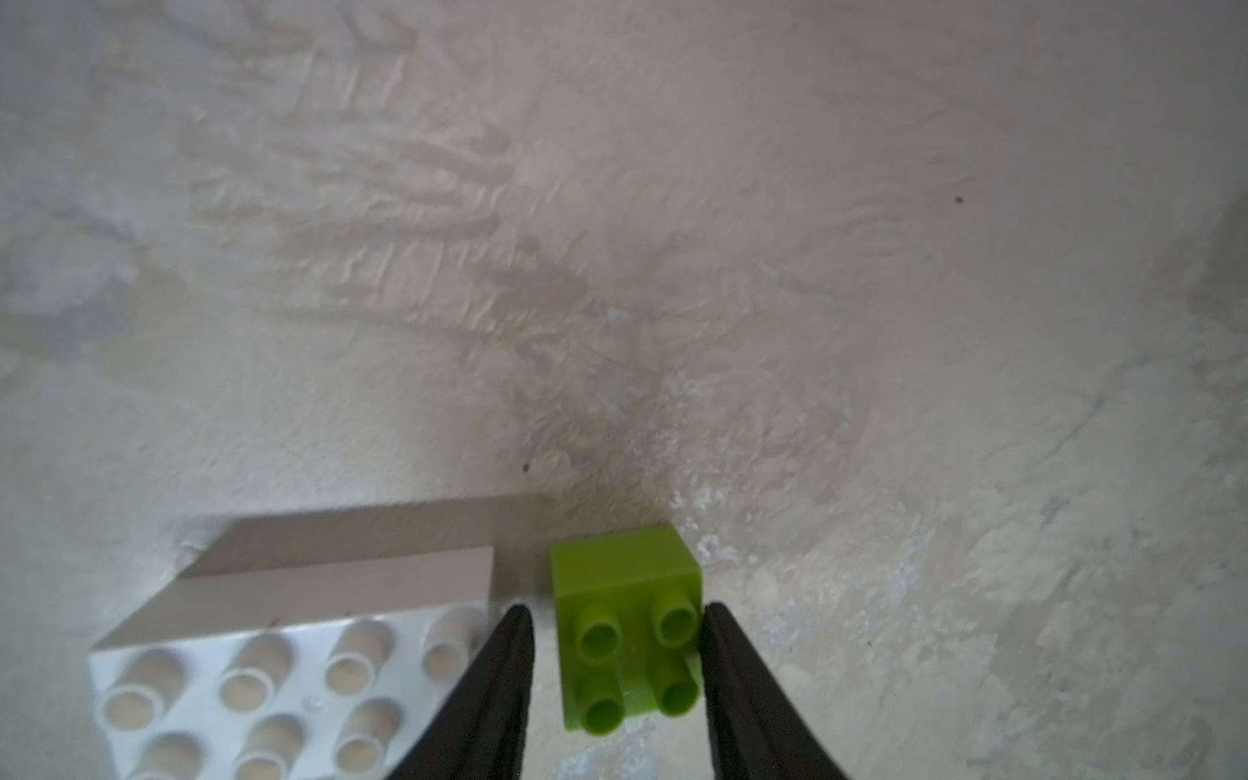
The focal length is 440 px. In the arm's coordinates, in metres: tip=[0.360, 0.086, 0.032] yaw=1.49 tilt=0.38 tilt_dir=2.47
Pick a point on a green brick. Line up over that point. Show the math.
Green brick: pixel (626, 578)
Spot straight below the gripper: (620, 636)
Offset right in the picture ≈ 0.000 m
Offset up in the picture ≈ 0.015 m
Picture right, in the arm's axes = (cos(yaw), sin(yaw)) = (cos(1.49), sin(1.49)) = (0.081, 0.997)
Picture up, in the arm's axes = (-sin(yaw), cos(yaw)) = (-0.997, 0.081)
Move = offset right × picture right + offset up × picture up = 0.000 × (0.081, 0.997) + 0.015 × (-0.997, 0.081) = (-0.015, 0.001) m
Goal = tip + move = (0.360, 0.086) + (-0.015, 0.001) = (0.345, 0.087) m
Distance to move = √((-0.015)² + 0.001²) = 0.015 m
Lined up to begin with (within 0.02 m)? 0.015 < 0.02, so yes
